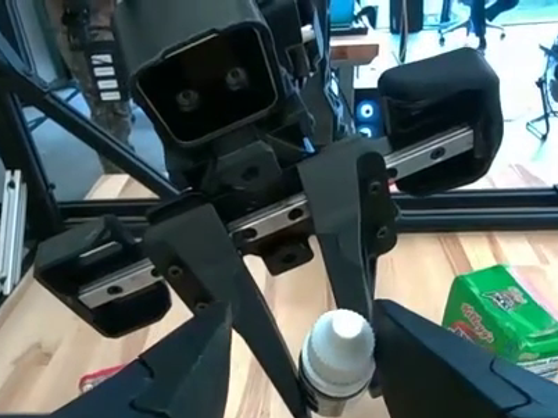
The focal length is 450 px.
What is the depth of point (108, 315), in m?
0.204
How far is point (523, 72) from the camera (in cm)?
341.3
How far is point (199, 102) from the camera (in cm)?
15.7
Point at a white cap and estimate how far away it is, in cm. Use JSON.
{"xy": [340, 340], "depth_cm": 10.2}
